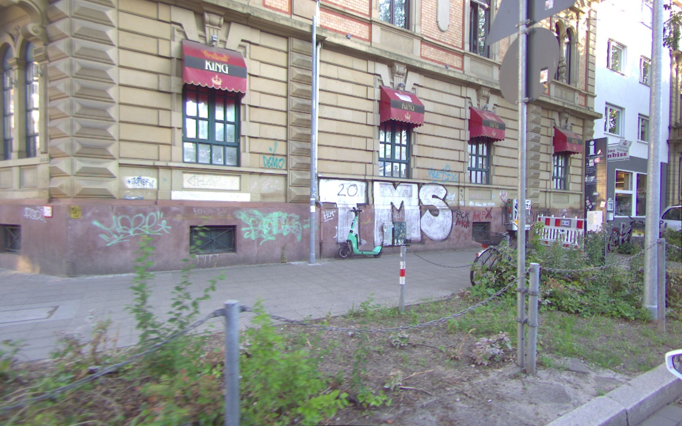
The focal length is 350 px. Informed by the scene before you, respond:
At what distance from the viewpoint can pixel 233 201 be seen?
7.27 m

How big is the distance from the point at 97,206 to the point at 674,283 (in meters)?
9.60

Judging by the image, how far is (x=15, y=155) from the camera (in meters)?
6.61

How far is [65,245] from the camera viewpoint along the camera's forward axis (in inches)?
231

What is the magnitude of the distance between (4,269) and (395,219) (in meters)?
8.24

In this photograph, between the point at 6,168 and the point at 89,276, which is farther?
the point at 6,168

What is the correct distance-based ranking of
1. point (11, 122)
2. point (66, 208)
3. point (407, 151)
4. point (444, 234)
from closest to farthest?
1. point (66, 208)
2. point (11, 122)
3. point (407, 151)
4. point (444, 234)

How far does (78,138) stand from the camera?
19.4ft

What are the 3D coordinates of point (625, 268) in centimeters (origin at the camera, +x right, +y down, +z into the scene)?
(420, 77, 522)

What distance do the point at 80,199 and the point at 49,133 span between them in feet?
4.08

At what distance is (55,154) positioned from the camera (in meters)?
6.01

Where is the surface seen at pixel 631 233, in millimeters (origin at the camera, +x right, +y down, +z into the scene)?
(8950, 544, 10882)

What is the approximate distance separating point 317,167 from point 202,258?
3.25 metres

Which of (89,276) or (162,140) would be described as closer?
(89,276)

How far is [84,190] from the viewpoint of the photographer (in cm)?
600

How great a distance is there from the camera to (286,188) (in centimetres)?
793

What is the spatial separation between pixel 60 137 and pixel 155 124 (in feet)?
4.79

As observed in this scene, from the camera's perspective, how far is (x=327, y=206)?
27.9 feet

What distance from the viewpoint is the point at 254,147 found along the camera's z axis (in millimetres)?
7608

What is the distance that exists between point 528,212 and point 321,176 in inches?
326

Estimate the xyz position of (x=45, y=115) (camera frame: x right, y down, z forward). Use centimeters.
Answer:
(-523, -169, 614)

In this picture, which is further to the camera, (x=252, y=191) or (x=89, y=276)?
(x=252, y=191)

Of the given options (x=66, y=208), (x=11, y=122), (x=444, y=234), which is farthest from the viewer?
(x=444, y=234)
